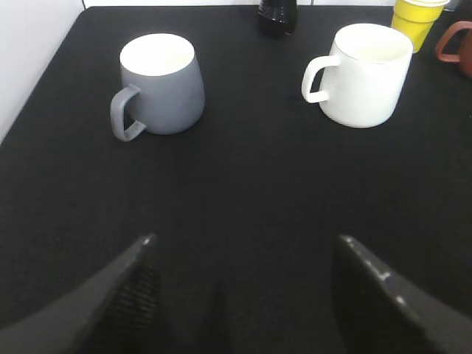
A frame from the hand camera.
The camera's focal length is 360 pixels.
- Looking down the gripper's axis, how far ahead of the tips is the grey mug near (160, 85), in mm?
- ~266 millimeters
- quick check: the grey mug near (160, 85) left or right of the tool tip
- left
